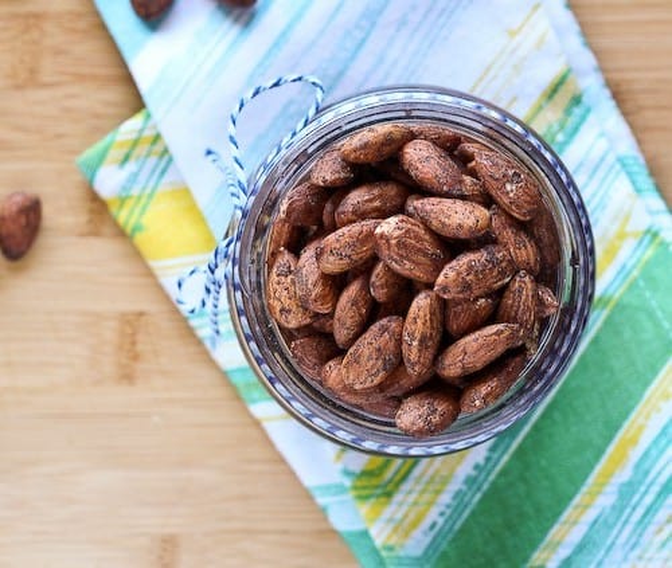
**Question:** Whats the length of the almond at (x=422, y=333)
**Answer:** Best guess, 2.0 cm.

**Question:** To grasp the clear glass jar at (x=301, y=161), what opening width is needed?
**Answer:** roughly 9.2 cm

**Question:** For my lab report, what is the width of the pile of almonds at (x=411, y=273)?
**Answer:** It measures about 7.6 cm.

**Question:** Kindly provide the distance between the pile of almonds at (x=411, y=273) and the blue and white twine at (x=237, y=199).
**Answer:** Roughly 6.6 cm.

**Question:** The almond at (x=422, y=333) — depth?
**Answer:** 35.9 cm, roughly.

